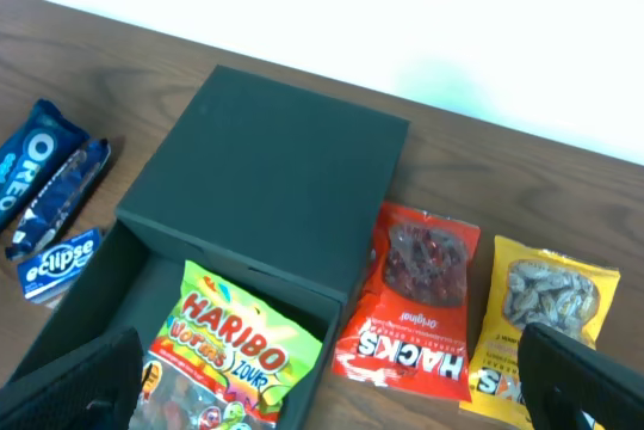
Side of the yellow packet with respect to the end effector: left or right?
Answer:
Right
How far forward until the jaws are level with the yellow packet? (in inches)
Answer:
8.5 inches
